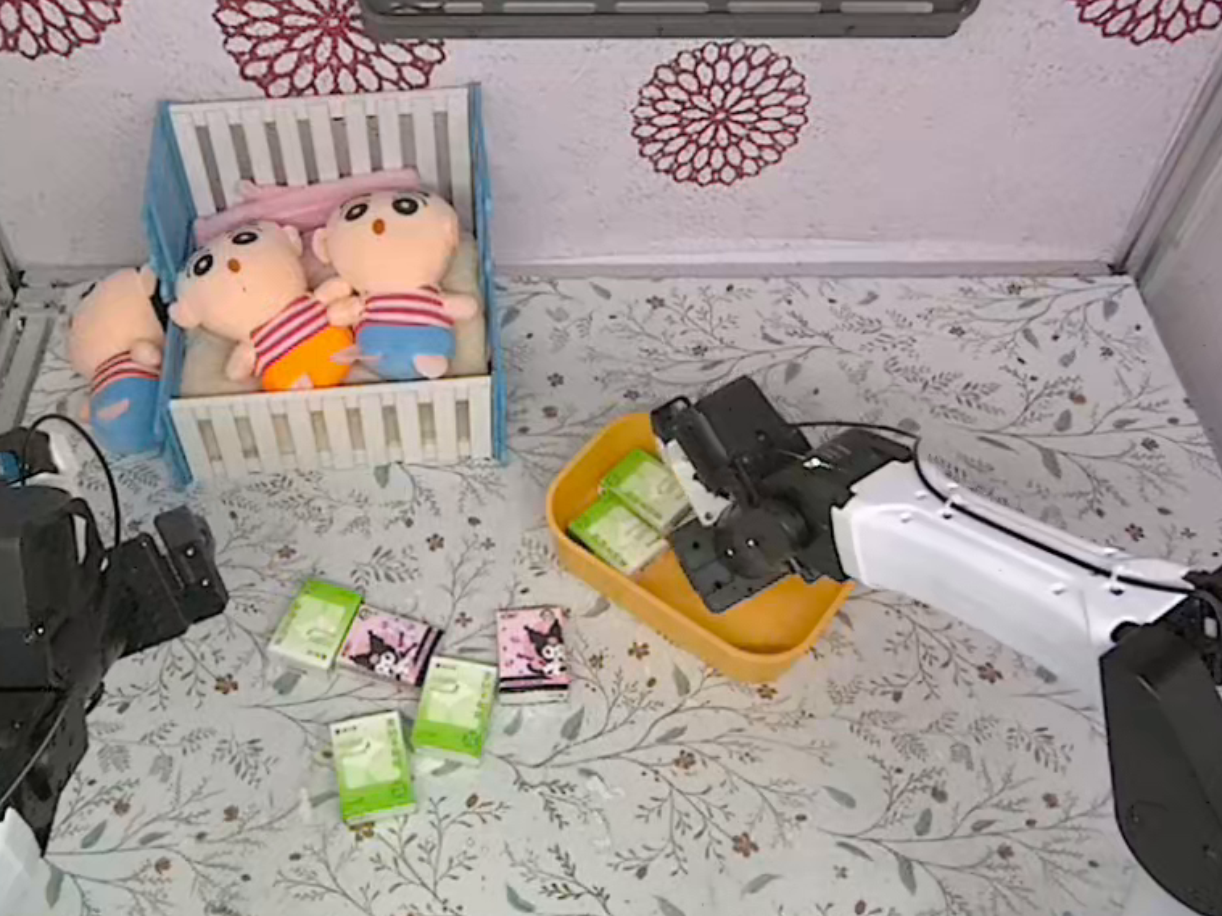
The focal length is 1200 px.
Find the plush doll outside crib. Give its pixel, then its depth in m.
(113, 317), 1.086 m
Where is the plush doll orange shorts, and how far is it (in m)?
(255, 292), 1.037 m
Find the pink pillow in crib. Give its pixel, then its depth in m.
(300, 203), 1.152 m
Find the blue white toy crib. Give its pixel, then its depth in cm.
(321, 261), 107.0 cm
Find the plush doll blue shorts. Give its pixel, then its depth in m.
(390, 256), 1.049 m
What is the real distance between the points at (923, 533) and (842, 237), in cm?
72.2
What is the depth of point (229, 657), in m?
0.965
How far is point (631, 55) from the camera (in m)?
1.102
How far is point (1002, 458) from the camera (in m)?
1.099
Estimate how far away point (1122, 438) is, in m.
1.109
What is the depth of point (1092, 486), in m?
1.077
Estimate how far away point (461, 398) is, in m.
1.027
